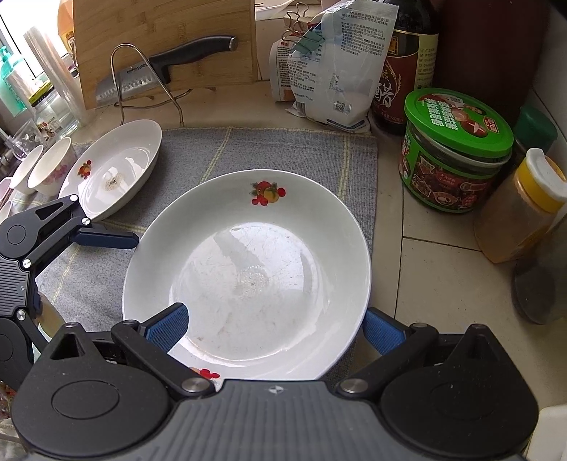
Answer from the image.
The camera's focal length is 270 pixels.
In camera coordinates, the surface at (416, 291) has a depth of 0.188 metres.
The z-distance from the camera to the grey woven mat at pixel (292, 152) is 0.281 metres.
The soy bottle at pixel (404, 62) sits 0.198 metres from the camera.
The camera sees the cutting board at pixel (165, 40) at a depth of 0.269 metres.
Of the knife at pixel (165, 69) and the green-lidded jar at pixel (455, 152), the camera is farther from the knife.
